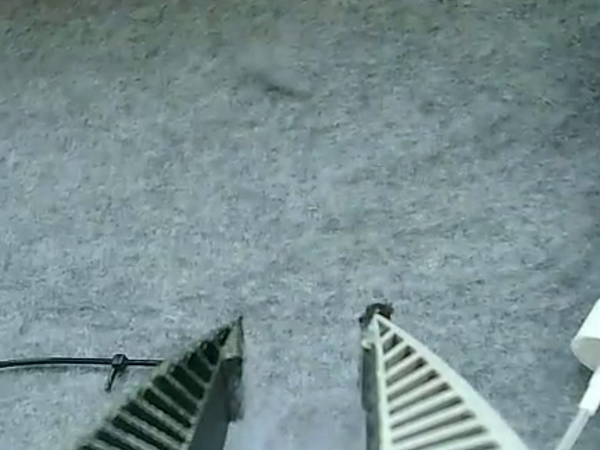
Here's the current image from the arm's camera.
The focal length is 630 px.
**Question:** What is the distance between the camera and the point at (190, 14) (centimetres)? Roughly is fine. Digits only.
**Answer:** 32

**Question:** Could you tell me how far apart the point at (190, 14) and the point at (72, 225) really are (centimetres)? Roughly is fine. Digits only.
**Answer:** 13

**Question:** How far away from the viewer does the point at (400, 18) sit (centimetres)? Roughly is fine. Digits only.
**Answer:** 29

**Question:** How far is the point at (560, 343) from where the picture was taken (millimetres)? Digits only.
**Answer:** 197

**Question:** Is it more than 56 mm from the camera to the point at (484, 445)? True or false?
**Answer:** true

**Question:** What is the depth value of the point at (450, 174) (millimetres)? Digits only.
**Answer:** 237

